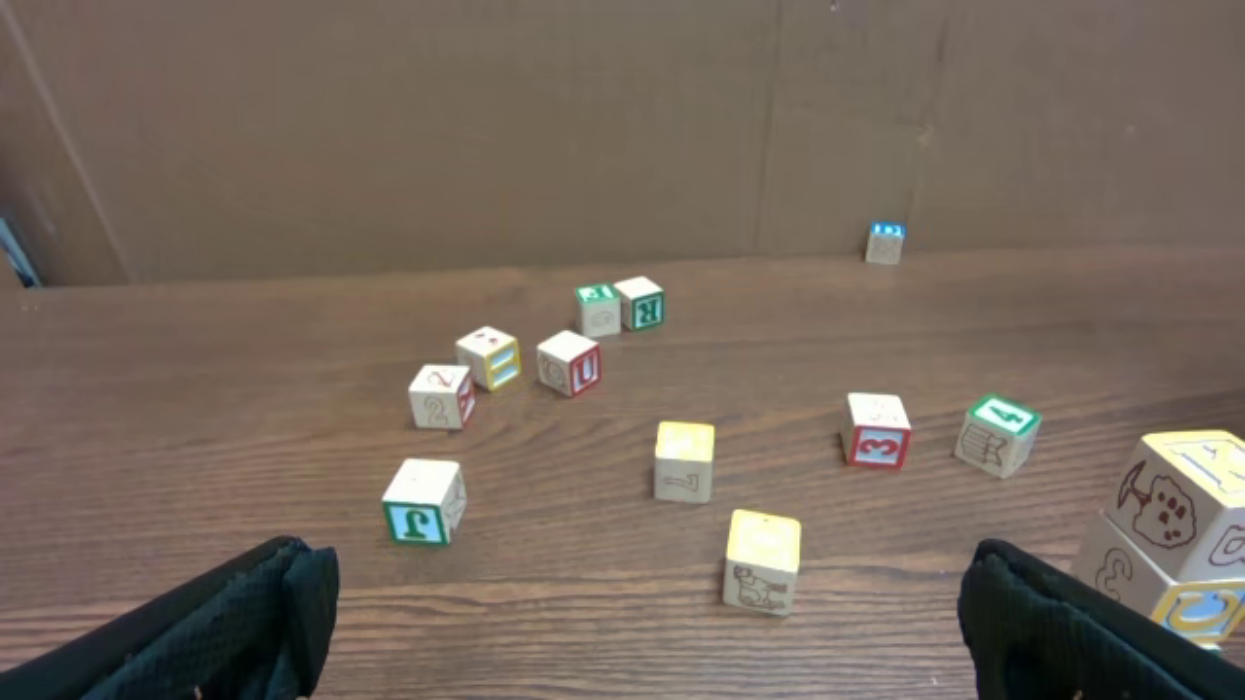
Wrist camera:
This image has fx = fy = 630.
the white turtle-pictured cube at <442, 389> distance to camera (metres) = 0.38
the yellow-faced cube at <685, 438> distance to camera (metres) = 0.34
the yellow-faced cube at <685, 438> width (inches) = 1
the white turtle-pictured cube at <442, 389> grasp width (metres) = 0.04
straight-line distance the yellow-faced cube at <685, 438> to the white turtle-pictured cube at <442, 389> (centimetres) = 15
